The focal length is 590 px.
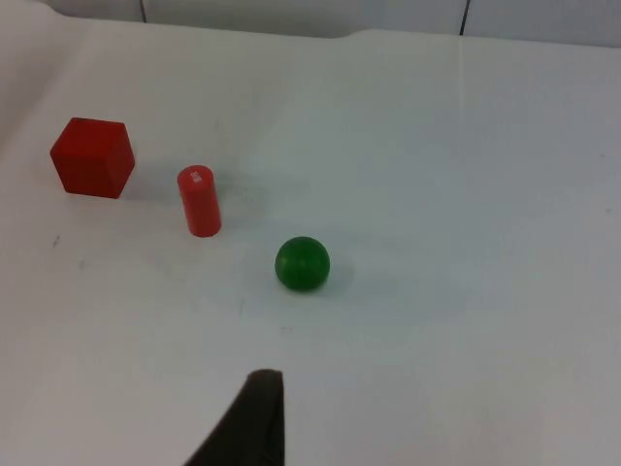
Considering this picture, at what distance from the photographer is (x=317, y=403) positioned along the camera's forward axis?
0.41m

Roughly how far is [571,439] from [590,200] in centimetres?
24.0

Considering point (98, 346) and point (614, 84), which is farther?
point (614, 84)

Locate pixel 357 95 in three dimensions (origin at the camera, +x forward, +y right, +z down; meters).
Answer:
(0.644, 0.052, -0.168)

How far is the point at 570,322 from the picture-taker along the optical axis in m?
0.46

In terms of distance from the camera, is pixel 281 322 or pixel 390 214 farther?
pixel 390 214

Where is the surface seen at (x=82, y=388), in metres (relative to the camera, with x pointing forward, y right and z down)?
(0.418, -0.159, 0.098)

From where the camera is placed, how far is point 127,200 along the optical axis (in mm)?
537

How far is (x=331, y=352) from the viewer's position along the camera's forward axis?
437 mm

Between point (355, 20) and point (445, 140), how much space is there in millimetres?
227

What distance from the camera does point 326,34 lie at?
0.74 metres

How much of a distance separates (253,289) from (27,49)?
44.3cm

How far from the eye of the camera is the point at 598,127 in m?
0.61

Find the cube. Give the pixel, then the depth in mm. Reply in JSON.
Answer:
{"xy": [93, 157], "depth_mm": 504}

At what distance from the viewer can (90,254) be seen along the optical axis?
496 mm

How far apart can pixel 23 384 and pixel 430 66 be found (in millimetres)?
526

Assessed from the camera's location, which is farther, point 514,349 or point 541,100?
point 541,100

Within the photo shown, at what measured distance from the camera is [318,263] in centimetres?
45.4
